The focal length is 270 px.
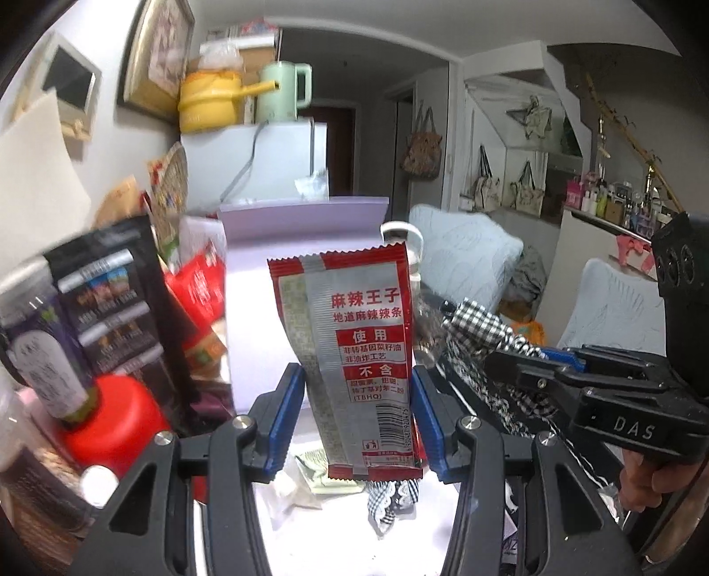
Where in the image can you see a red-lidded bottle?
[110, 425]

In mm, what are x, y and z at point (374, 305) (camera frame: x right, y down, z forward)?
(8, 2, 103)

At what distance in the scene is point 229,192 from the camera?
2.592ft

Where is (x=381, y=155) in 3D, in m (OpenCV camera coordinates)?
(0.352, -1.800, 3.048)

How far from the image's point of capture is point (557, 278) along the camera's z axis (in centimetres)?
140.9

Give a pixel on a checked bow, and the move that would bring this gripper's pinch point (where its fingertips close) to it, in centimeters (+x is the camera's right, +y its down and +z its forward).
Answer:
(389,500), offset (3.4, 15.0, 6.8)

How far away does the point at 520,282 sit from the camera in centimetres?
177.5

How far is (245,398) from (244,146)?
0.81m

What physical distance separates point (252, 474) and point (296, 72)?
1.08 metres

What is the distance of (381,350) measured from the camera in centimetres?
10.6

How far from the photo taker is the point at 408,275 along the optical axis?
9.9cm

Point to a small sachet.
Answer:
[319, 469]

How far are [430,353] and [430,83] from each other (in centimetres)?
231.9

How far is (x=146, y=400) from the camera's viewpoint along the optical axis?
162 mm

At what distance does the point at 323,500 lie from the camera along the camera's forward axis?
22.6cm

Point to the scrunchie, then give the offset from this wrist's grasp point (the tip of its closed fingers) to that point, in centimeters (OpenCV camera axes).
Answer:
(479, 323), offset (7.4, -2.1, 1.7)

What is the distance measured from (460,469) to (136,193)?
0.33 metres

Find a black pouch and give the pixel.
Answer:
[114,309]

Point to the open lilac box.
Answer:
(305, 248)

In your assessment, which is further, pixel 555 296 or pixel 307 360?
pixel 555 296

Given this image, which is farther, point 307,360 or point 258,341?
point 258,341

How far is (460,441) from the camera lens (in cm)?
7.2

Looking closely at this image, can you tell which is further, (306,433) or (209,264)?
(209,264)
